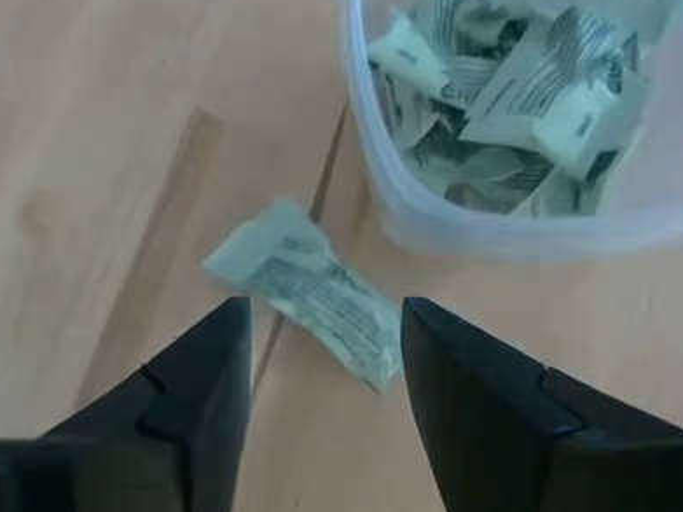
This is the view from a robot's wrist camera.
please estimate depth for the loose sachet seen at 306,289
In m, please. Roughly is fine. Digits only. 0.15
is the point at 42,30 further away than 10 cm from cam yes
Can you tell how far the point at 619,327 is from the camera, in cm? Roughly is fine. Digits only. 16
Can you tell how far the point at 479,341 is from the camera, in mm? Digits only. 88
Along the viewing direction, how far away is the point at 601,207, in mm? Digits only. 116
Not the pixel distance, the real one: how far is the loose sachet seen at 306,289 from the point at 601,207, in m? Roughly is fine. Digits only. 0.07
